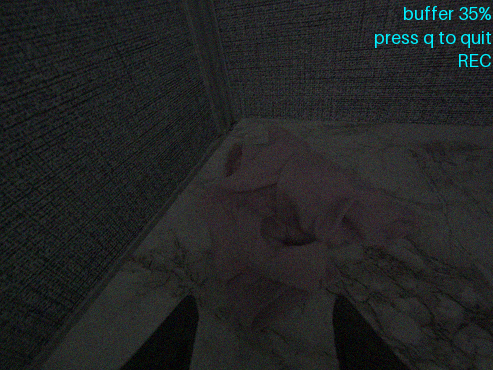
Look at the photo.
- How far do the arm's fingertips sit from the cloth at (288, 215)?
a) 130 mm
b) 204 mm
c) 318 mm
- a
